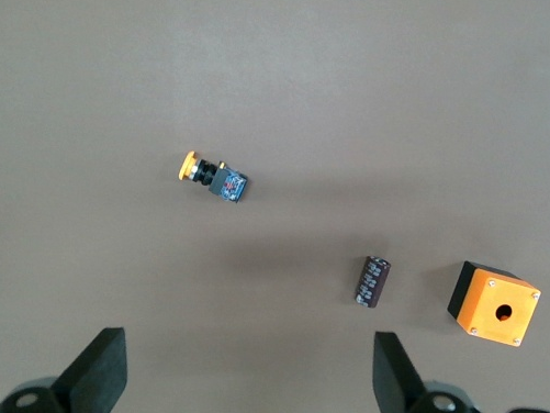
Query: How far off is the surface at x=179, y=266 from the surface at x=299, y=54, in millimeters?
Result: Estimated: 313 millimeters.
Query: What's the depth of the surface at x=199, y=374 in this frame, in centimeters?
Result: Roughly 60.3 centimeters.
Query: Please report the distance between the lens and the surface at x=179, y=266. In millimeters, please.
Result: It's roughly 569 millimeters from the lens.
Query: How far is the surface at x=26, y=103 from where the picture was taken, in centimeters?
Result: The camera is 52.3 centimeters from the surface at x=26, y=103.
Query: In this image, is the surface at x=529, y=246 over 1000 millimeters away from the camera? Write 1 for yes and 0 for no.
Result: 0
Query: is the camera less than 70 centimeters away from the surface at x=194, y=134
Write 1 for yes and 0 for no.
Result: 1
